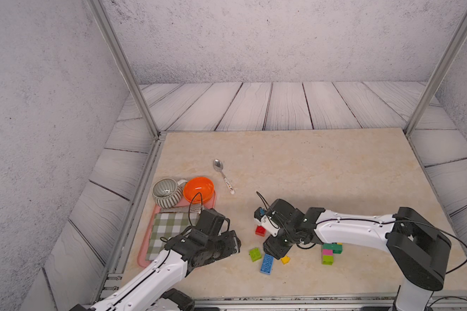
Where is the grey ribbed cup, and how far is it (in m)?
(167, 193), 1.018 m
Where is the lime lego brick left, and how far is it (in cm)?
(255, 254), 85.9 cm
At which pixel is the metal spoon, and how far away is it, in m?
(217, 163), 1.095 m
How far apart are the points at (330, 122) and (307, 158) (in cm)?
23.1
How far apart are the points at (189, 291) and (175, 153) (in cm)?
57.1
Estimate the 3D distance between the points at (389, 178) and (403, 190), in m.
0.07
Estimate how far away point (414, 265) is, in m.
0.46
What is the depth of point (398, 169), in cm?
110.1
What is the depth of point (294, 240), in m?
0.72
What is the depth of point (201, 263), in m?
0.63
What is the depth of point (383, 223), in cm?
51.0
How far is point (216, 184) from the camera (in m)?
1.07
